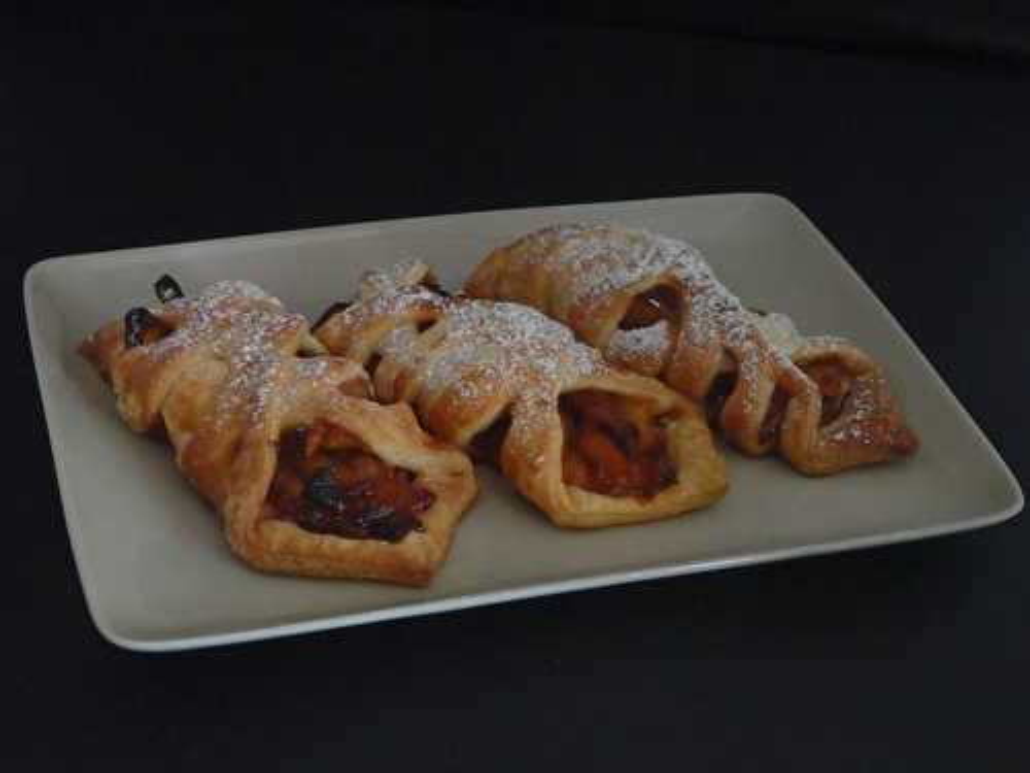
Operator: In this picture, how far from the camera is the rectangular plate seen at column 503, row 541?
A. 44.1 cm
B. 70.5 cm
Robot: B. 70.5 cm
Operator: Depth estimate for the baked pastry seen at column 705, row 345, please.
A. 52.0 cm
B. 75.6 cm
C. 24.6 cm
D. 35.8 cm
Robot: B. 75.6 cm
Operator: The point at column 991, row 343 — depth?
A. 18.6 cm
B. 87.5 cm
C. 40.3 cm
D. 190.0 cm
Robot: B. 87.5 cm
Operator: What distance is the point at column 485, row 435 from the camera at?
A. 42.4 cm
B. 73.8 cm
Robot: B. 73.8 cm
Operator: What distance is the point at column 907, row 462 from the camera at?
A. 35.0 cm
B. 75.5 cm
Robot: B. 75.5 cm
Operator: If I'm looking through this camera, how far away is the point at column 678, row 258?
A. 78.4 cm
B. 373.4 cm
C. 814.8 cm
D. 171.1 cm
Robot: A. 78.4 cm
